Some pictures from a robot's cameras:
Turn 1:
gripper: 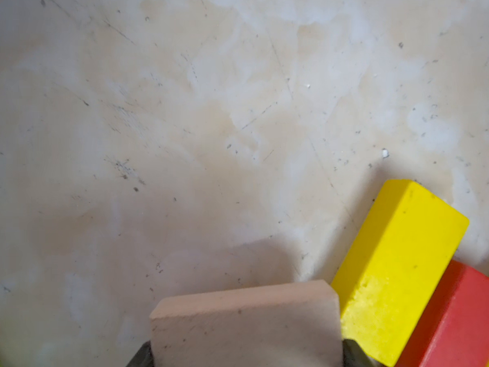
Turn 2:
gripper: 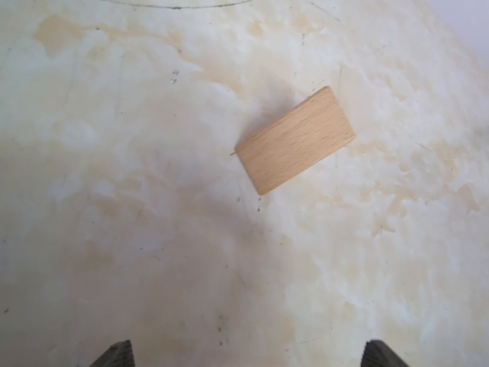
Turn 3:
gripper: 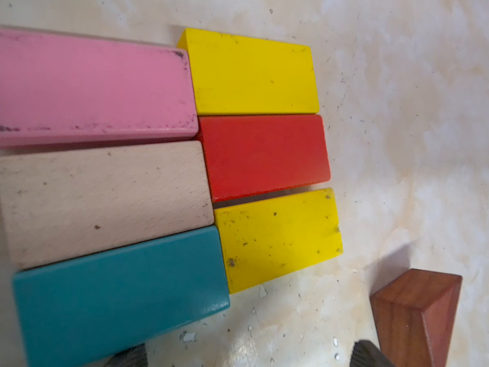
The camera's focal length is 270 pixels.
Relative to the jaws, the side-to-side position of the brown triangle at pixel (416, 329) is 3.5 in right.
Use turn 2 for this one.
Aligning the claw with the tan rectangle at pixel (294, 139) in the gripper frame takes 1.0 in right and 2.0 in up.
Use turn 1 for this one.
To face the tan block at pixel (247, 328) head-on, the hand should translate 0.0 in right and 0.8 in up.
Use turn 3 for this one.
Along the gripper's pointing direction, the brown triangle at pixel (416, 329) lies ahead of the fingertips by 1.4 in.
